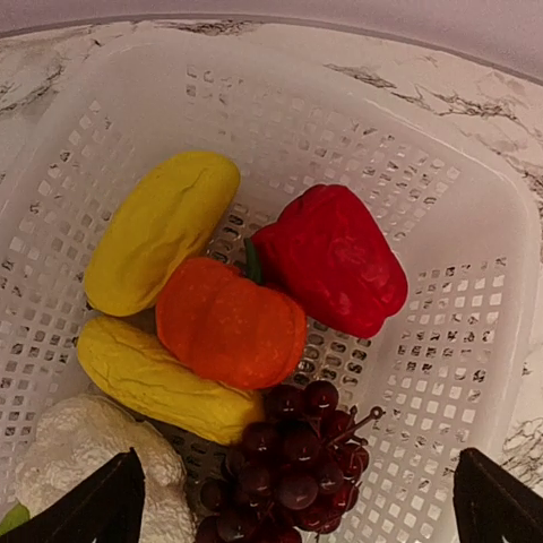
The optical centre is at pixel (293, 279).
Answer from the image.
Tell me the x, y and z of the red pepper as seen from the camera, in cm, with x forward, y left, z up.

(19.6, -1.8, 1.2)

